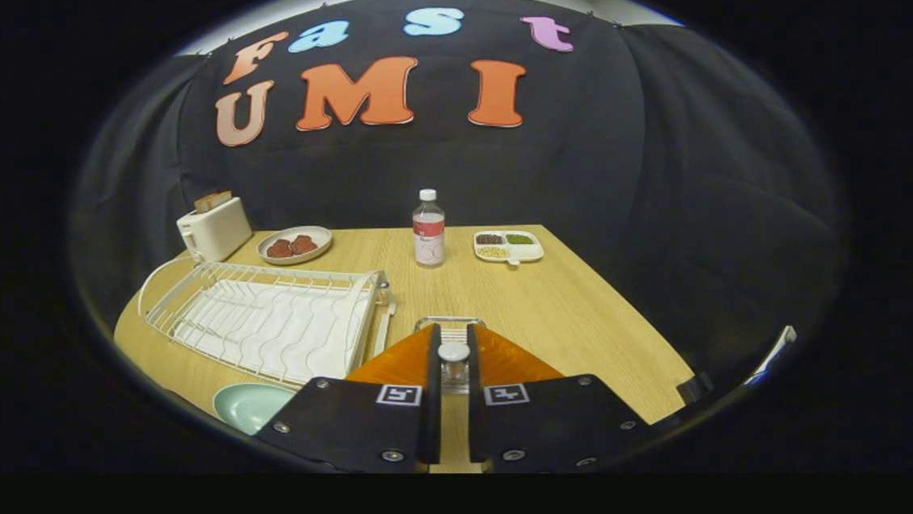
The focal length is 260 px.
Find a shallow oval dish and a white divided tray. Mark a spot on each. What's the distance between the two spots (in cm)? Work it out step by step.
Shallow oval dish: at (295, 244), depth ≈ 56.5 cm
White divided tray: at (509, 246), depth ≈ 58.3 cm
Difference in the image plane ≈ 50.8 cm
Depth difference = 58.3 − 56.5 = 1.8 cm
Distance = √(difference in the image plane² + depth difference²) = √(50.8² + 1.8²) = 50.8 cm
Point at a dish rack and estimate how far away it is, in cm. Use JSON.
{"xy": [266, 316], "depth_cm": 33.5}
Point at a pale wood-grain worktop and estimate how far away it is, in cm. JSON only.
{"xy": [567, 308], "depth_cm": 39.4}
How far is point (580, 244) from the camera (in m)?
0.807
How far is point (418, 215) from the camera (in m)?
0.477
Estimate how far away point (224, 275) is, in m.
0.427
